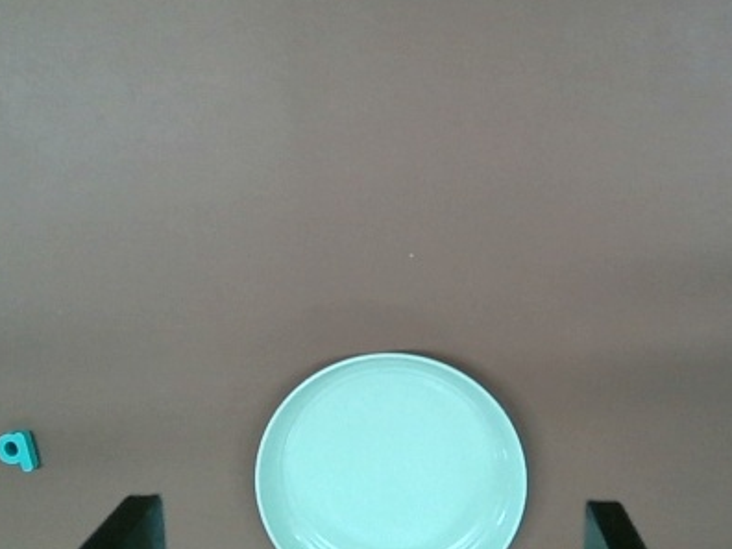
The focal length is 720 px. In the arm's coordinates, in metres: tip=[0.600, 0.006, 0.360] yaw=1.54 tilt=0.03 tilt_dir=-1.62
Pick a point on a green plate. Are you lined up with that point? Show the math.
Green plate: at (392, 464)
Where the gripper would land: (421, 280)
Gap right in the image ~ -0.024 m
Gap up in the image ~ -0.141 m
Image right, in the arm's axes = (cos(yaw), sin(yaw)) = (cos(1.54), sin(1.54)) = (0.031, 1.000)
Image up, in the arm's axes = (-sin(yaw), cos(yaw)) = (-1.000, 0.031)
Move = gap right * image right + gap up * image up = -0.024 * (0.031, 1.000) + (-0.141) * (-1.000, 0.031) = (0.140, -0.028) m
Goal = tip + move = (0.600, 0.006) + (0.140, -0.028) = (0.740, -0.022) m
Distance to move = sqrt(0.140**2 + (-0.028)**2) = 0.143 m
Lined up (within 0.02 m)? 0.143 >= 0.02, so no
